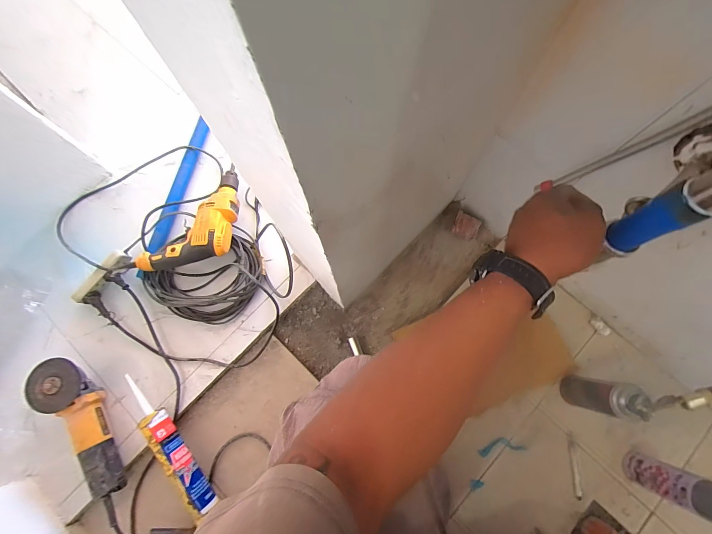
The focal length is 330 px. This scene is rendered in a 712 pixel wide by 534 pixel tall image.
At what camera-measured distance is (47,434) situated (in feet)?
2.238

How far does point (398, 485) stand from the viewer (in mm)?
252

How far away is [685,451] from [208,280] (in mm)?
1147

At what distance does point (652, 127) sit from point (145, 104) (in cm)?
140.5

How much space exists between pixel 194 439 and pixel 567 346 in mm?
860

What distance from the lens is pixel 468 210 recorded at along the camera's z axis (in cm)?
84.6

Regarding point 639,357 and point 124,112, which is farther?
point 124,112

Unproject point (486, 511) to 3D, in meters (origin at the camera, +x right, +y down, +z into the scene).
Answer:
(0.276, 0.518, 0.691)

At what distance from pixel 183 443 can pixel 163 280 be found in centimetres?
35.3

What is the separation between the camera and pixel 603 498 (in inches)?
27.80

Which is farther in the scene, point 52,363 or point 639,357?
point 639,357

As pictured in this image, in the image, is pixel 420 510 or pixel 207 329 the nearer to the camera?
pixel 420 510

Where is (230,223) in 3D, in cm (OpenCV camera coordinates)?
(-28.6, -9.8, 74.3)

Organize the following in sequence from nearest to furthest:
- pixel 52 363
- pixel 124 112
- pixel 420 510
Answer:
pixel 420 510
pixel 52 363
pixel 124 112

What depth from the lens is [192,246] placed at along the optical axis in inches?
27.68

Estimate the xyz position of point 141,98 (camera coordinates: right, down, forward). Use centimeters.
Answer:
(-75.4, -59.2, 114.8)

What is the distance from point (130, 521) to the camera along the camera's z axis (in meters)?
0.688

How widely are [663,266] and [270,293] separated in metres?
0.748

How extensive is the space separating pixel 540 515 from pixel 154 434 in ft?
2.682

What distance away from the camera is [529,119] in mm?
550

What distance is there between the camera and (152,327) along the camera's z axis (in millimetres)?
739

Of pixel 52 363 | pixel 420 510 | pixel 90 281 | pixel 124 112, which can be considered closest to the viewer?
pixel 420 510

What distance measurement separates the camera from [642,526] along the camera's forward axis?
2.260 feet
